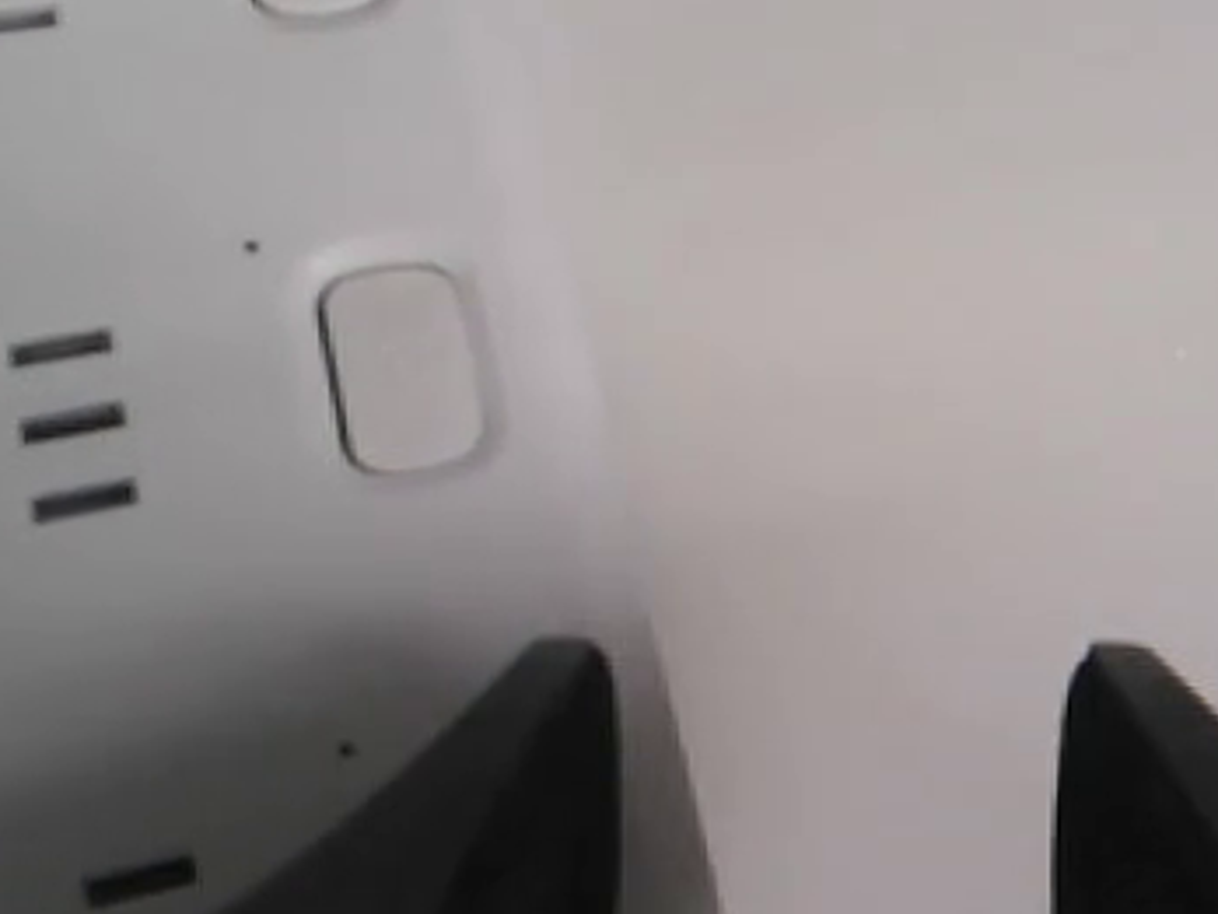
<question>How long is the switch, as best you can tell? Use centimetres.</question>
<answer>1.9 centimetres</answer>
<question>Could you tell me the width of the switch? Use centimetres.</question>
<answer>1.3 centimetres</answer>
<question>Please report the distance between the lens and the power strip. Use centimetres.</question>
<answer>13.2 centimetres</answer>
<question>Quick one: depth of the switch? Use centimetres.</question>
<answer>14.5 centimetres</answer>
